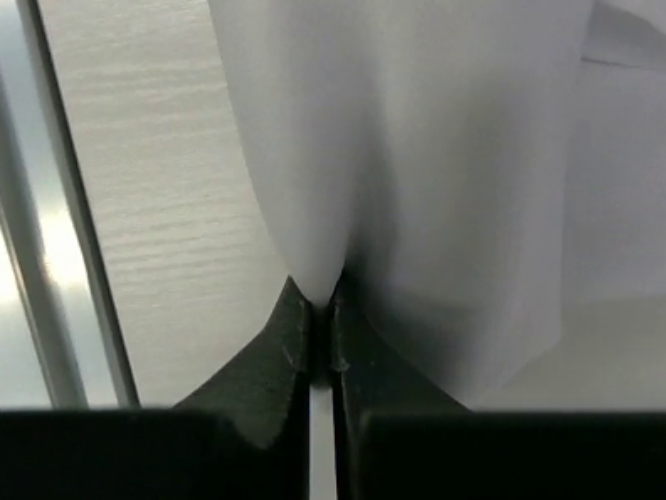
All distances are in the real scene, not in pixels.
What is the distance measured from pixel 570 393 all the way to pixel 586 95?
79mm

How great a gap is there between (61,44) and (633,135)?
0.138 meters

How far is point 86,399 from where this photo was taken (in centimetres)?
18.1

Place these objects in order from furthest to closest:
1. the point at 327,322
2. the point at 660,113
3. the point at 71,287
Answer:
the point at 71,287, the point at 660,113, the point at 327,322

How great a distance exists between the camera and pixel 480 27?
0.478ft

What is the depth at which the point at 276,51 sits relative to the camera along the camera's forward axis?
0.145 metres

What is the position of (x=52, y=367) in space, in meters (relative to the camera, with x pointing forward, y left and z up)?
(0.179, 0.075, -0.031)

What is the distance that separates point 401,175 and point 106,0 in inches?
3.18

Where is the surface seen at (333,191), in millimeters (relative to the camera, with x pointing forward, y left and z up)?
(151, 0, 14)

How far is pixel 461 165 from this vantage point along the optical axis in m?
0.154

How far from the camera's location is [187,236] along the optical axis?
0.550 ft

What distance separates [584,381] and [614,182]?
0.056 metres

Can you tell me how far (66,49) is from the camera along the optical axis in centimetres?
15.4

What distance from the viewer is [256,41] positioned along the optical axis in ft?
0.478

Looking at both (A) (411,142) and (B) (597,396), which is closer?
(A) (411,142)

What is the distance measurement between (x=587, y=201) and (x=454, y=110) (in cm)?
4.0

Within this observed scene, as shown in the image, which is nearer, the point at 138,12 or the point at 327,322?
the point at 327,322

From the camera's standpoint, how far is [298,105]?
0.147 m

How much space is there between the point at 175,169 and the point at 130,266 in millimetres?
29

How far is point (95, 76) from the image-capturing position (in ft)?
0.511

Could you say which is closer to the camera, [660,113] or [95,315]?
[660,113]

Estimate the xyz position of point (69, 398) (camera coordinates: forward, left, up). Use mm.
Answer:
(181, 72, -40)

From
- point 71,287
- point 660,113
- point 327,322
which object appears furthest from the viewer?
point 71,287
